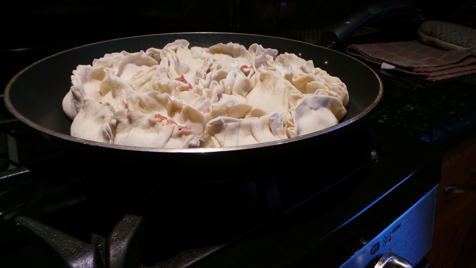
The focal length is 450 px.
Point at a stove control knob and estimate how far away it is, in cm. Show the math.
Location: (393, 262)
Endpoints: (378, 261), (411, 264)
Size in the image = √((411 - 378)² + (264 - 261)²) = 33 px
Real size ≈ 4.0 cm
Distance = focal length · real size / size in the image = 450 · 4.0 / 33 = 54.5 cm
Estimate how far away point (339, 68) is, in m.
0.757
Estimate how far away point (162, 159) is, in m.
0.450
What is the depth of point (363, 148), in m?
0.628
